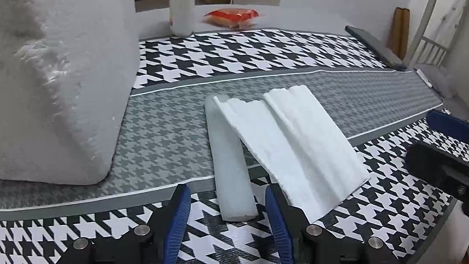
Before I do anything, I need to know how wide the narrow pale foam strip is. 23 millimetres
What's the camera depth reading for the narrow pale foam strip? 148 millimetres
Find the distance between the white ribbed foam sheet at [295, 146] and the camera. 164 millimetres
